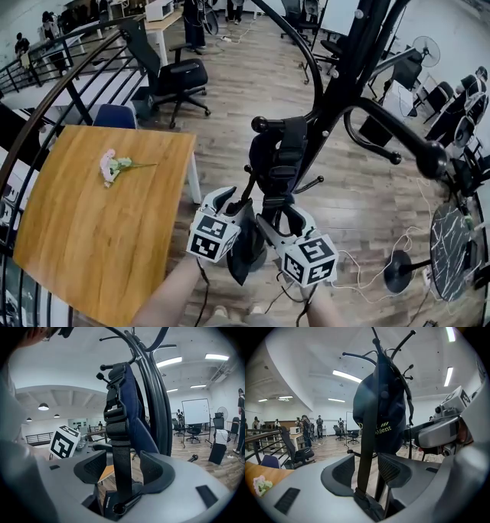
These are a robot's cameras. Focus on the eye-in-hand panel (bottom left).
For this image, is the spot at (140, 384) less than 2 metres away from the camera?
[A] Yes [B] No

[B] No

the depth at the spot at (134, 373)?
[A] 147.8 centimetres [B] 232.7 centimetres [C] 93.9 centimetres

[B] 232.7 centimetres

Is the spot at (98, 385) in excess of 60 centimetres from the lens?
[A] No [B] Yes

[B] Yes

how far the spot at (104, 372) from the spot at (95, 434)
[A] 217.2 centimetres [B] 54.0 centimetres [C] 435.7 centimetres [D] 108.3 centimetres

[A] 217.2 centimetres

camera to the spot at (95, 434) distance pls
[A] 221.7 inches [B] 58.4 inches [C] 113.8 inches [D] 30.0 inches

[B] 58.4 inches

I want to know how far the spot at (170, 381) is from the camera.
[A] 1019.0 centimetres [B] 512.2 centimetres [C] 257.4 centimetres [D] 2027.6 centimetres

[C] 257.4 centimetres

